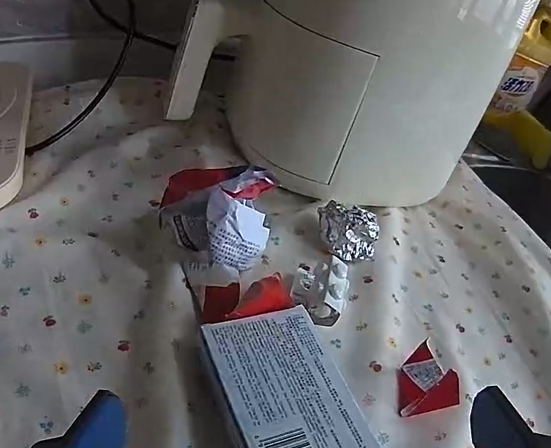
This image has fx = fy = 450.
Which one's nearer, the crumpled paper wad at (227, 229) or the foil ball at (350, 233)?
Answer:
the crumpled paper wad
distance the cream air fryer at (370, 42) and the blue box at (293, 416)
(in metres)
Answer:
0.229 m
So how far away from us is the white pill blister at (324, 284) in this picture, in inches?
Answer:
10.4 in
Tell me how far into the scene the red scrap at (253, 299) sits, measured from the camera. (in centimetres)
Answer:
23.2 cm
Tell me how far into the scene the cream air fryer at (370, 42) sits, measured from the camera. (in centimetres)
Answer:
27.4 cm
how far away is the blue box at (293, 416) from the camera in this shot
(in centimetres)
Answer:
19.3 cm
